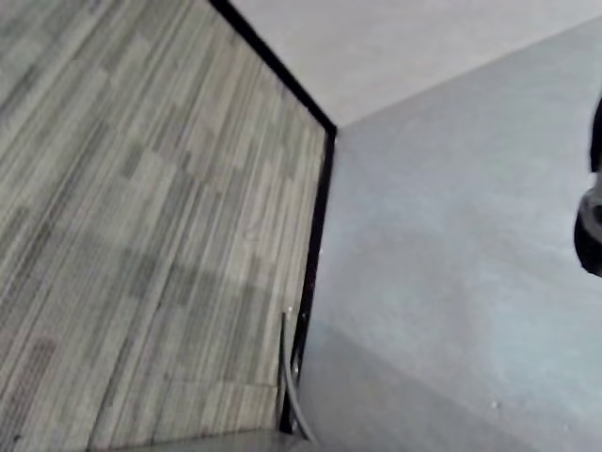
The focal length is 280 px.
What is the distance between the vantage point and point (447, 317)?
688 mm

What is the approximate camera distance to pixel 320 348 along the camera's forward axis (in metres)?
0.849
